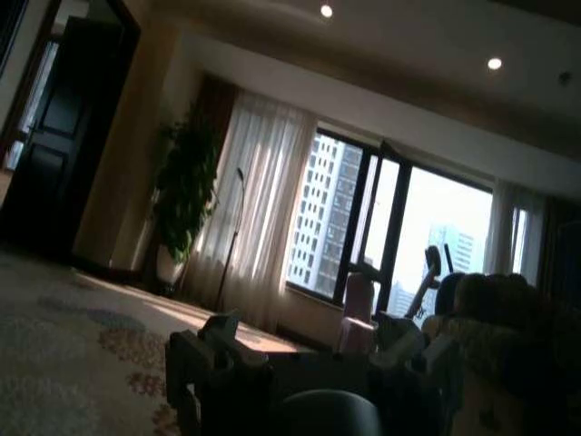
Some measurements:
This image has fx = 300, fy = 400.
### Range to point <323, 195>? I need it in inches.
166.6 inches.

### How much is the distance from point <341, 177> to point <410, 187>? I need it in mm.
992 millimeters.

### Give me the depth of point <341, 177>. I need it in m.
4.257 meters.

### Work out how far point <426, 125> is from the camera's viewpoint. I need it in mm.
3330 millimeters.

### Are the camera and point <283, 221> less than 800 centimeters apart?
Yes.

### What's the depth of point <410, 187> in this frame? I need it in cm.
421.9 centimeters.

